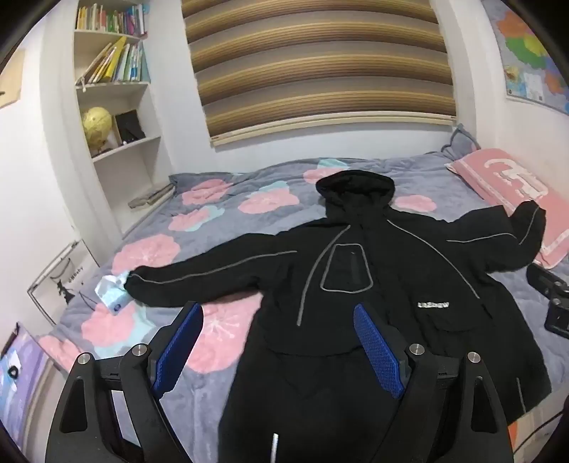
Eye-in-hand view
How far is pixel (162, 334) from where the picture was taken? Tell me briefly. I'd estimate 7.8 cm.
Camera distance of pixel (342, 149)? Tell me briefly. It's roughly 106.0 cm from the lens.
Figure out the depth difference between pixel (454, 287) and the closer pixel (453, 330)
Tell me briefly. Estimated 7.8 cm.
Measure the straight-line distance from pixel (245, 78) to pixel (125, 206). Tell me briefly. My estimate is 94.4 cm.
